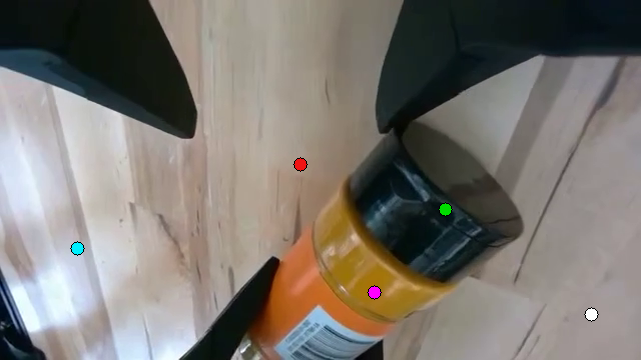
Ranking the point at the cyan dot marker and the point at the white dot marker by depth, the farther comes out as the point at the cyan dot marker.
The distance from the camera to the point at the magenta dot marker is 88 mm.
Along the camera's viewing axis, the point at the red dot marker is 137 mm out.
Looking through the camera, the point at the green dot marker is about 76 mm away.
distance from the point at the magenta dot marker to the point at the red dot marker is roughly 65 mm
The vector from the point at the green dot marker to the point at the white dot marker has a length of 89 mm.
